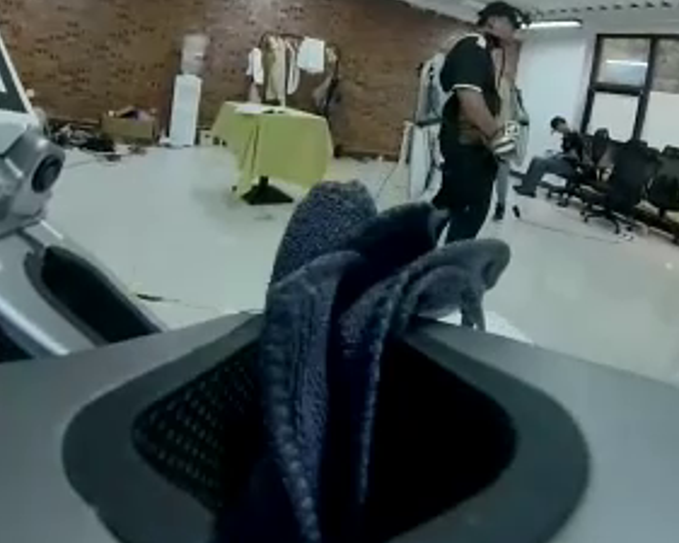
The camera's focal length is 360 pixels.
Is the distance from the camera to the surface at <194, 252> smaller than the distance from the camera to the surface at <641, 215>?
Yes.
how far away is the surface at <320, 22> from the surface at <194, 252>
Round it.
12 ft.
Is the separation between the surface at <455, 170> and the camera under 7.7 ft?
Yes.
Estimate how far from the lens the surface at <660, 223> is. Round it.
12 ft.
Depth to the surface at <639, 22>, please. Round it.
10 ft.
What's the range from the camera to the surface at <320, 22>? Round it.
13 ft.
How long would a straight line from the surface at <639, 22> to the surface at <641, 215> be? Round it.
8 ft.
